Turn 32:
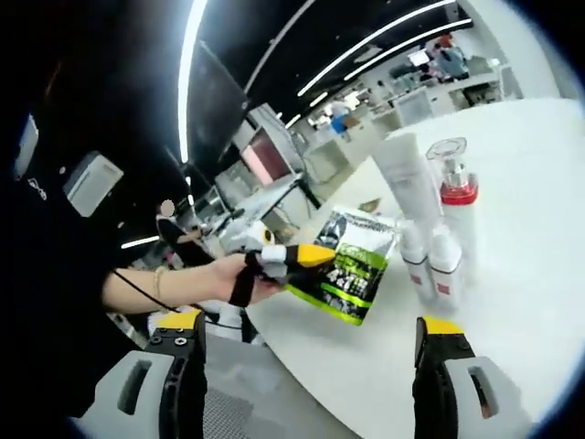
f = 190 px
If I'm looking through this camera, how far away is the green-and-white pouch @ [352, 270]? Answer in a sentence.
From where the picture was taken, the green-and-white pouch @ [352, 270] is about 23.2 cm away.
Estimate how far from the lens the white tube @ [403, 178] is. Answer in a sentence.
The camera sees the white tube @ [403, 178] at a depth of 16.6 cm.
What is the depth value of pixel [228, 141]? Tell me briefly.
The depth of pixel [228, 141] is 72.5 cm.
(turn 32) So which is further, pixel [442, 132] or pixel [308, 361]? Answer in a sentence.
Of pixel [442, 132] and pixel [308, 361], the one farther from the camera is pixel [442, 132].
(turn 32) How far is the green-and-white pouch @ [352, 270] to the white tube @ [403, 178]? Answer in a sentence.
In the real scene, the green-and-white pouch @ [352, 270] and the white tube @ [403, 178] are separated by 12.6 cm, point to point.
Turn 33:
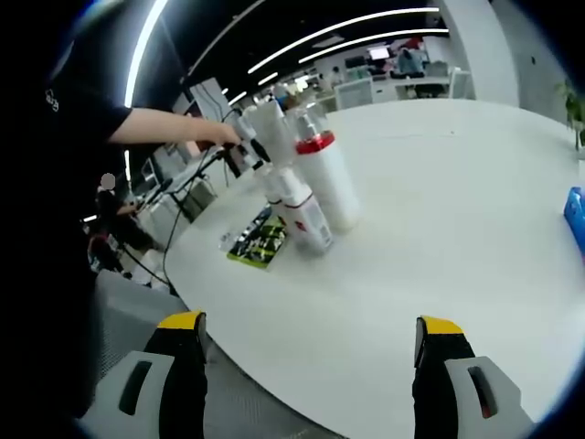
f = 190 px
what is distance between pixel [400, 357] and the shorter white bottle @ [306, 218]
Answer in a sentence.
Going straight from pixel [400, 357] to the shorter white bottle @ [306, 218] covers 16.6 cm.
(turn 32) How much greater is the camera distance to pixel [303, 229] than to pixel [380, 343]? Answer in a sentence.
The front-to-back separation from pixel [380, 343] back to pixel [303, 229] is 46.0 cm.
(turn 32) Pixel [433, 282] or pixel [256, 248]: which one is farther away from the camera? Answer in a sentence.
Comparing pixel [256, 248] and pixel [433, 282], the more distant object is pixel [256, 248].
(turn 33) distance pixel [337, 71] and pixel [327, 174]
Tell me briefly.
Going straight from pixel [337, 71] to pixel [327, 174] covers 519.0 cm.
